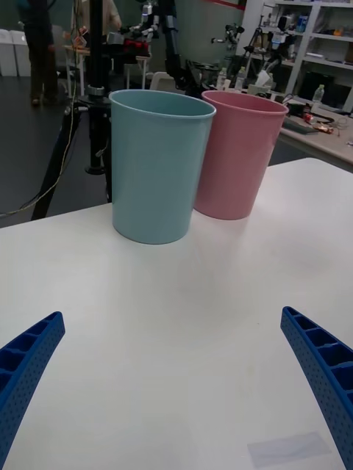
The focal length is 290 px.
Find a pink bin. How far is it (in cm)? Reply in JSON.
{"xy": [242, 137], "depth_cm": 50.1}
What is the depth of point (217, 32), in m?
6.993
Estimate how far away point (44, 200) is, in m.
0.857
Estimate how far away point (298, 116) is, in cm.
209.3
